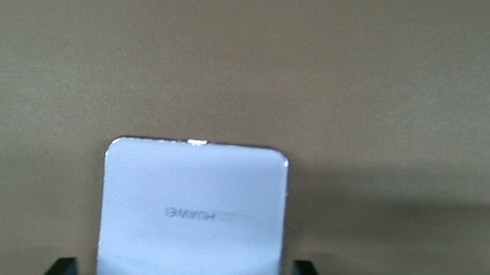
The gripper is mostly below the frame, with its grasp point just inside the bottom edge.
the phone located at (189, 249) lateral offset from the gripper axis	0.1 cm right
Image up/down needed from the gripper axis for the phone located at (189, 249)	Up
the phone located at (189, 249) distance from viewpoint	15.2 cm
